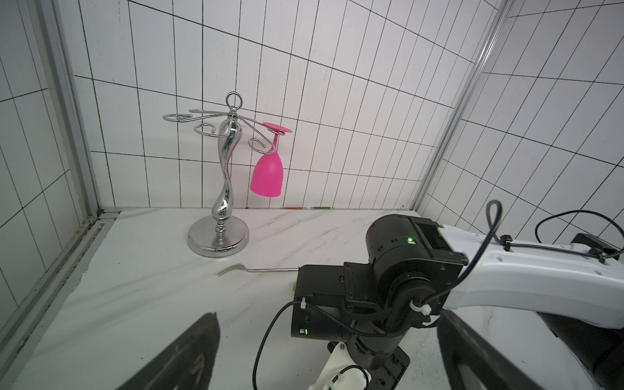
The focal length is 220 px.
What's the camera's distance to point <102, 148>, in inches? 21.4in.
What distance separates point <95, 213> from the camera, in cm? Close to 56.2cm.
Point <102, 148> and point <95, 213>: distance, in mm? I'd say 160mm.
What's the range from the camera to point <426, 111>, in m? Estimated at 0.858m.
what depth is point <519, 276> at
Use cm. Approximately 19.2cm.
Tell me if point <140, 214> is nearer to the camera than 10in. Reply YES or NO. NO.
